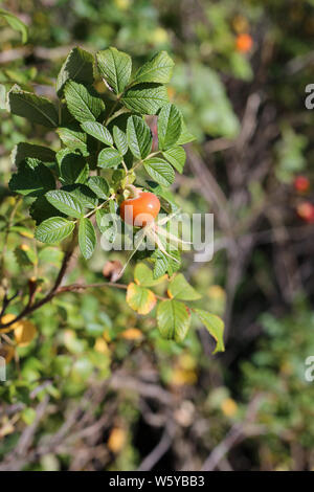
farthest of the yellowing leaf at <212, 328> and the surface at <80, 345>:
the surface at <80, 345>
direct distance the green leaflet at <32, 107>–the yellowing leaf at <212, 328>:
17.6 cm
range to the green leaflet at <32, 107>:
34.7 cm
